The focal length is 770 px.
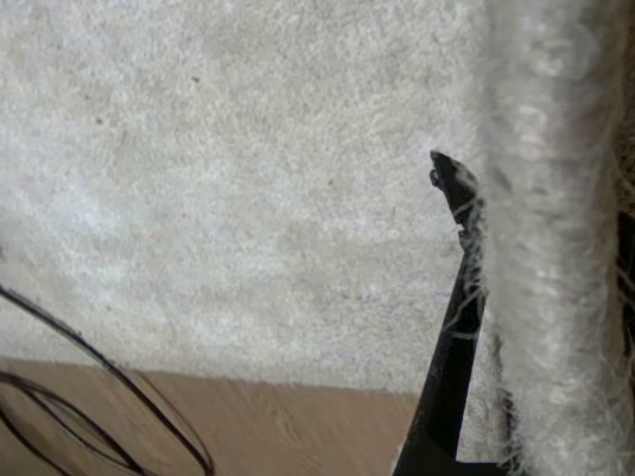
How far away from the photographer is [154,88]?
0.42 metres

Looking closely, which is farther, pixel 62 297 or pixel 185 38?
pixel 62 297

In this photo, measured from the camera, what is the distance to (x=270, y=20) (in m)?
0.35

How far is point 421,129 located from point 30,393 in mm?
661

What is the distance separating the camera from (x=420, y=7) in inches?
11.93

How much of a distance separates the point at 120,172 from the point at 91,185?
0.04 metres

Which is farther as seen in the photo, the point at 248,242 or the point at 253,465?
the point at 253,465

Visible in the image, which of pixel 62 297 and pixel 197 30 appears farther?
pixel 62 297

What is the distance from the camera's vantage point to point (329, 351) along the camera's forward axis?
0.48 meters

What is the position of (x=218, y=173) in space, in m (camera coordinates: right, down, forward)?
(-0.049, -0.034, 0.437)

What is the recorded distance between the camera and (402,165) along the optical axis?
0.36m

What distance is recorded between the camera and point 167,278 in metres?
0.53

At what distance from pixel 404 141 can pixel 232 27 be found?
3.69 inches

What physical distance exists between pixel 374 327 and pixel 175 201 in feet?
0.45

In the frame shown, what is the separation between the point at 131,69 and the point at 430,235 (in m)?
0.18

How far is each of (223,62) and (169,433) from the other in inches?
17.99

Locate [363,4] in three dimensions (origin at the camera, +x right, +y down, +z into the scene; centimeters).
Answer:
(2.0, -9.4, 31.8)

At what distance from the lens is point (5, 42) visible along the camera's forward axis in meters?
0.47

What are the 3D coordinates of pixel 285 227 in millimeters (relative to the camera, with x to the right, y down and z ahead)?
(-15, -5, 432)

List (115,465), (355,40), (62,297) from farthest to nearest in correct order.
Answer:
1. (115,465)
2. (62,297)
3. (355,40)

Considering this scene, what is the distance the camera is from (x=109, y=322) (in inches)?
24.42

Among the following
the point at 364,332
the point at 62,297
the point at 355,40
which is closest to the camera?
the point at 355,40

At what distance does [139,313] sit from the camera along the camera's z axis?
0.59 m
